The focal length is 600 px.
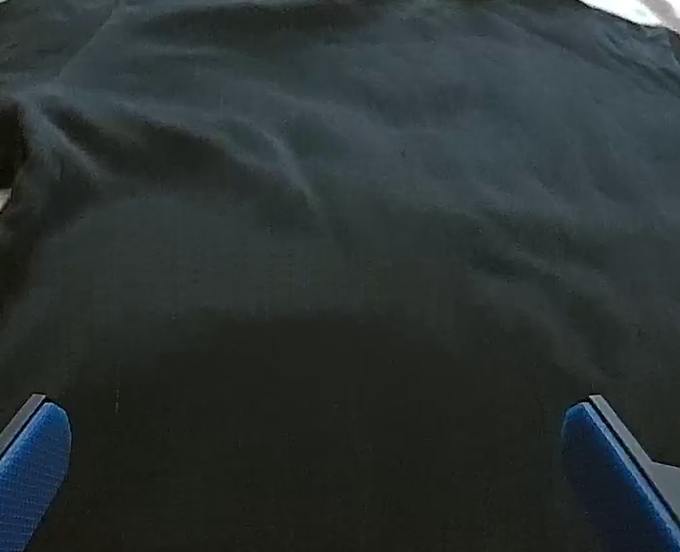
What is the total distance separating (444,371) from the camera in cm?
18.4

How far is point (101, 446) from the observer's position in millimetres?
149

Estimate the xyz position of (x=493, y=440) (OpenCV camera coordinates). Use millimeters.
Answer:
(46, 50, 174)

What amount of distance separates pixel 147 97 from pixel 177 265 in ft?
0.31

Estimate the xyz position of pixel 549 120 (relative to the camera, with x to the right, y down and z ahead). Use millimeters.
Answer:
(105, -76, 282)

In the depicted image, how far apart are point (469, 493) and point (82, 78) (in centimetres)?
22.1

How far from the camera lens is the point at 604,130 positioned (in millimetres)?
286

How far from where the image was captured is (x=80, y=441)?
148 millimetres

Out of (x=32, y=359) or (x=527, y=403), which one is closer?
(x=32, y=359)

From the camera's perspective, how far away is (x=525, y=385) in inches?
7.34

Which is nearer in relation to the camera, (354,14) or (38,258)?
(38,258)

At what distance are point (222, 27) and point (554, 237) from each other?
0.615 feet

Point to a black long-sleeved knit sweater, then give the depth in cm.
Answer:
[361, 242], 21.1 cm

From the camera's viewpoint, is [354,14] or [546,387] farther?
[354,14]

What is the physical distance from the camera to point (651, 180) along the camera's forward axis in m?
0.27

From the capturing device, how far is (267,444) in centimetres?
16.1

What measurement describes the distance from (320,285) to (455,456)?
0.07 metres

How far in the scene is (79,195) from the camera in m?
0.20
